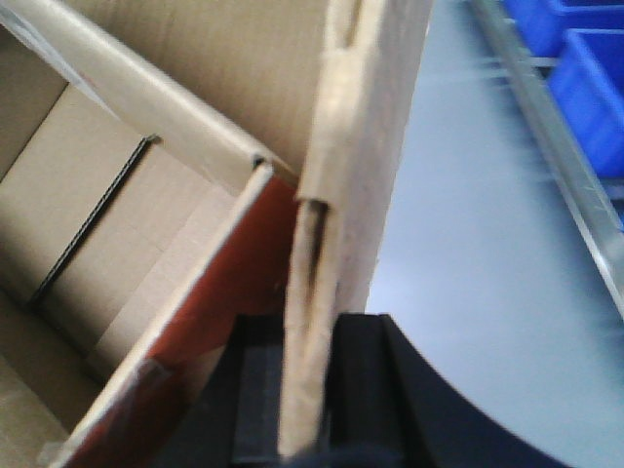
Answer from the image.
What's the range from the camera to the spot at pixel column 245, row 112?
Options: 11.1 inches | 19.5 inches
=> 11.1 inches
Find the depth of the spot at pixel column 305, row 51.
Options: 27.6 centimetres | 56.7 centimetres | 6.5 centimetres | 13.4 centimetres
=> 27.6 centimetres
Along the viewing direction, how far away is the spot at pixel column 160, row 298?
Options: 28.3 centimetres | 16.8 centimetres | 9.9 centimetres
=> 28.3 centimetres
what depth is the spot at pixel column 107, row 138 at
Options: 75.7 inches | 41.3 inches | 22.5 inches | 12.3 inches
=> 12.3 inches
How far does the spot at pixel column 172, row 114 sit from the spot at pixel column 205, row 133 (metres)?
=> 0.017 metres
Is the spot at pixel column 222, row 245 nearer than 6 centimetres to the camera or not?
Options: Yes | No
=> No
